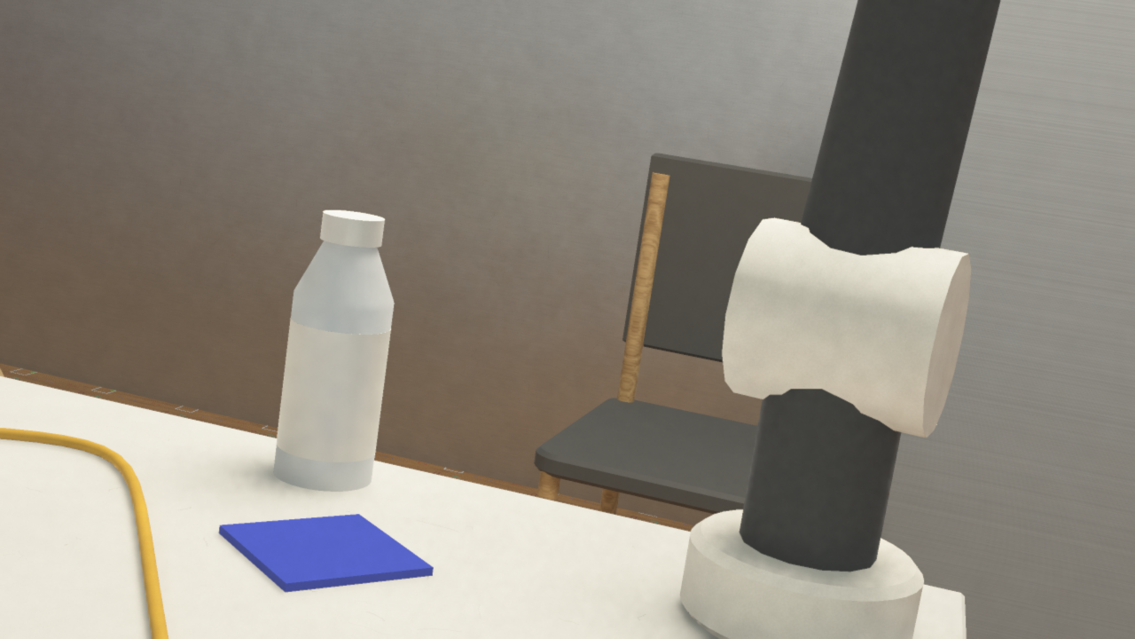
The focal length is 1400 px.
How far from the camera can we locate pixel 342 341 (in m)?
0.669

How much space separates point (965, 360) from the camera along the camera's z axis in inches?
82.97

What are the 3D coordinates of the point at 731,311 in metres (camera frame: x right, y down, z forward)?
(0.066, -0.003, 0.559)

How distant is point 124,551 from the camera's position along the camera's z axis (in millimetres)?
569

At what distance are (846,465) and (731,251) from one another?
158.4 cm

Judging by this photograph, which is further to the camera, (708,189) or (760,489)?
(708,189)

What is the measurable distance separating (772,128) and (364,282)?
2.400m

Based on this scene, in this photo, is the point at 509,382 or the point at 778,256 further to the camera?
the point at 509,382

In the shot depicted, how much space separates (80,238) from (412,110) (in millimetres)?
961

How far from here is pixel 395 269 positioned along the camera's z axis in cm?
327.3

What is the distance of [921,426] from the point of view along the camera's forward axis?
546mm

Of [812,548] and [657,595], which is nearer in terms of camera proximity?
[812,548]

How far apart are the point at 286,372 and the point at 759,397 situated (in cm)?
24.0

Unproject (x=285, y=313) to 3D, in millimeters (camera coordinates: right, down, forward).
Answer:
(-682, -14, 3371)

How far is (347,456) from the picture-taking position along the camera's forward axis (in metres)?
0.683

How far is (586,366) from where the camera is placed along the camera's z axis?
316.6 centimetres

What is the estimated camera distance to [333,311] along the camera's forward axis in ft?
2.186

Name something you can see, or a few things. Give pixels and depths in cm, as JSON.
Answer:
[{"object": "bottle", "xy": [336, 359], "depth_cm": 67.0}]
